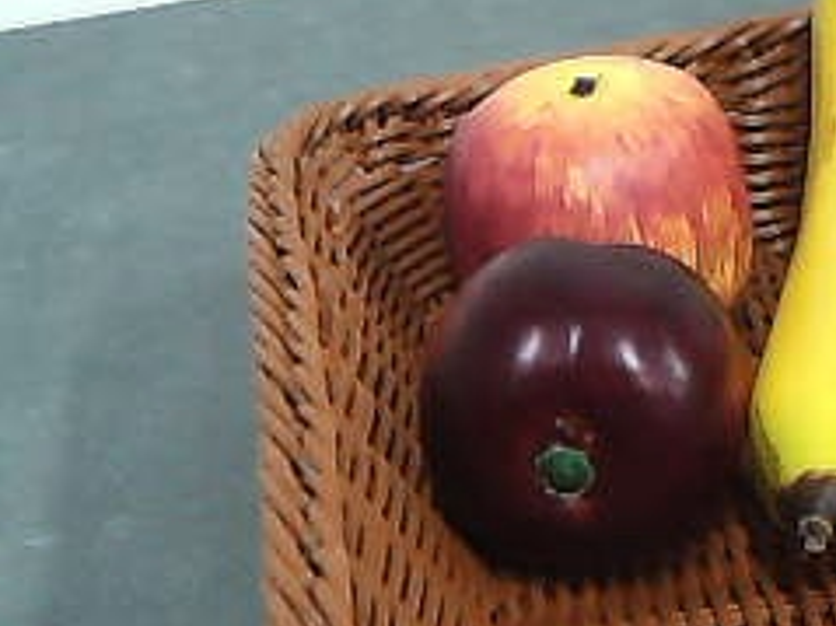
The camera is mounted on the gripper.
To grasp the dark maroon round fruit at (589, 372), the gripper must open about 6.0 cm.
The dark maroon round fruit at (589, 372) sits 28.6 cm from the camera.
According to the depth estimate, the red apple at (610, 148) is 33.6 cm from the camera.
